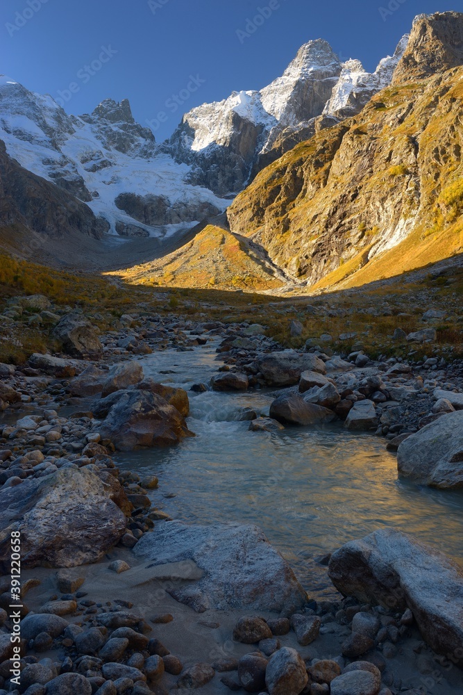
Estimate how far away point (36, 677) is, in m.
3.35
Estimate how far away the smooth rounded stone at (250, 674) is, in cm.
368.6
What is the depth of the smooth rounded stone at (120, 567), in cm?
538.7
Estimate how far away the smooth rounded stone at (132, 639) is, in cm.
390.0
